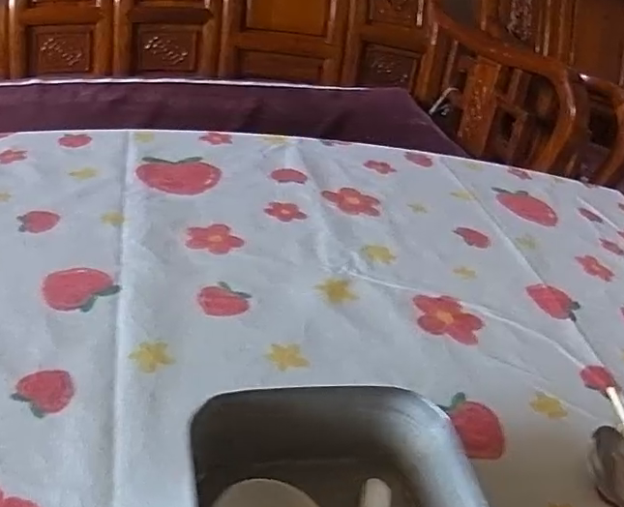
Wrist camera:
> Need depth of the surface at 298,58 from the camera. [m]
1.254 m
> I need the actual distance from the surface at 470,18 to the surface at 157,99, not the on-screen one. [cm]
78.5 cm
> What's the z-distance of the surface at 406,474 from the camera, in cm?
28.6 cm
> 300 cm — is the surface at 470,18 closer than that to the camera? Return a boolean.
true
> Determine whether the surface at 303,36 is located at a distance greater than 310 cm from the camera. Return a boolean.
false
